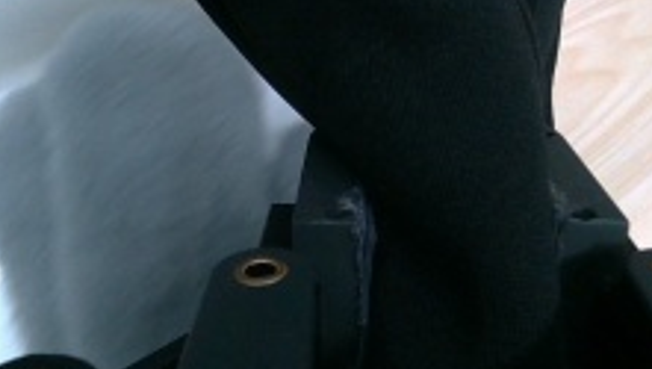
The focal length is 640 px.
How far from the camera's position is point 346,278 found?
82 millimetres

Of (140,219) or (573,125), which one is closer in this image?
(140,219)

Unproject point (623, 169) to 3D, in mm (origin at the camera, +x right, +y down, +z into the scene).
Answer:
(142, -7, 294)

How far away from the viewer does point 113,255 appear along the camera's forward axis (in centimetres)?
25.7

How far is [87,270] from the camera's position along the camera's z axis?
0.255 m

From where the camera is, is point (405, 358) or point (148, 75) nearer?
point (405, 358)

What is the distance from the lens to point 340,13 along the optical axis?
0.268 ft

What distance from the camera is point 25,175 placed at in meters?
0.261

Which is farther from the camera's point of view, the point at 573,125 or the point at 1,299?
the point at 573,125

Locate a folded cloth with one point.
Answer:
(104,160)

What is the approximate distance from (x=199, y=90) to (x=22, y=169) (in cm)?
7.6

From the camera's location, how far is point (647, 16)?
0.320 metres

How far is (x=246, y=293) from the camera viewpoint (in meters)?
0.071

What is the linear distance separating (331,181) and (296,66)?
1.7 centimetres

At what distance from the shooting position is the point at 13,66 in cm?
25.9

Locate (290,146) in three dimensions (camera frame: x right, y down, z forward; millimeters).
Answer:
(-15, -17, 276)
